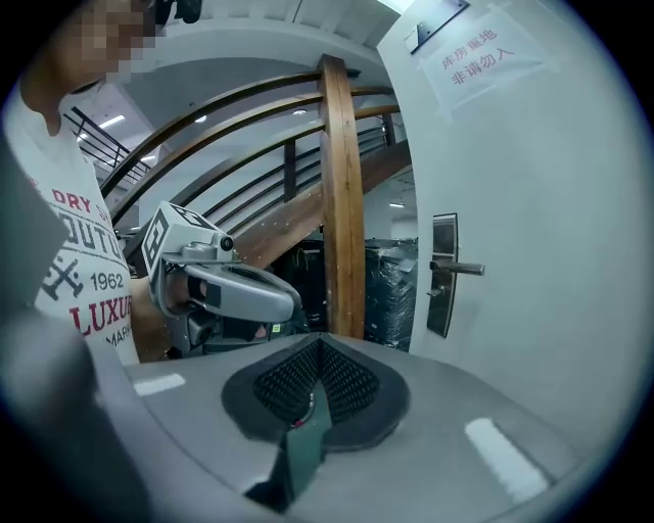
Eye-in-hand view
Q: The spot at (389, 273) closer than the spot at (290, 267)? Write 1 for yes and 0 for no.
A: 1
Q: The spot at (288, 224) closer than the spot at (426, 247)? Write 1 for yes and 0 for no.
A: 0
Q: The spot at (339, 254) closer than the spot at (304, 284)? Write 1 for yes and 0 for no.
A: 1
